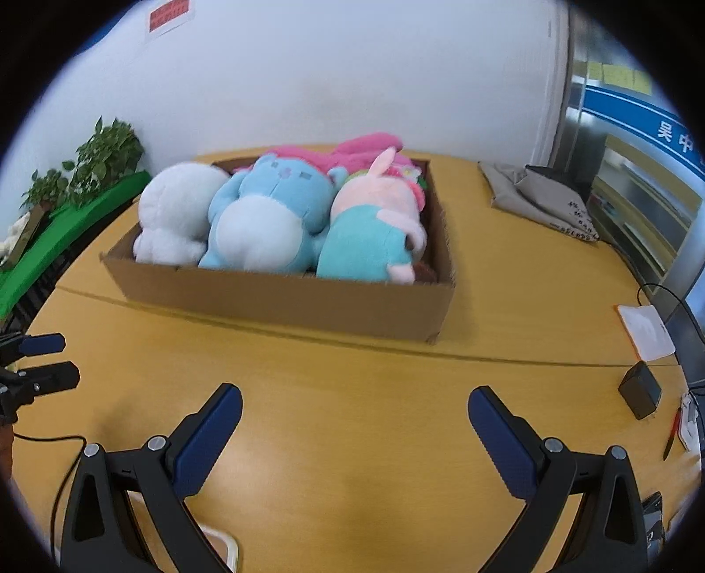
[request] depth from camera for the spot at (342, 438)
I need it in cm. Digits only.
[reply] 21
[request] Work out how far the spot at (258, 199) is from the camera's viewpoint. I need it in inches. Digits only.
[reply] 10
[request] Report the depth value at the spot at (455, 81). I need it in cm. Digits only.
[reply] 60
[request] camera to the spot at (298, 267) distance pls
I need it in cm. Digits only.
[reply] 29
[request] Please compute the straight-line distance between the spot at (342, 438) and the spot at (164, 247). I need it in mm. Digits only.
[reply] 311
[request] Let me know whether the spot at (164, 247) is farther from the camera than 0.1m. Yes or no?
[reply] Yes.
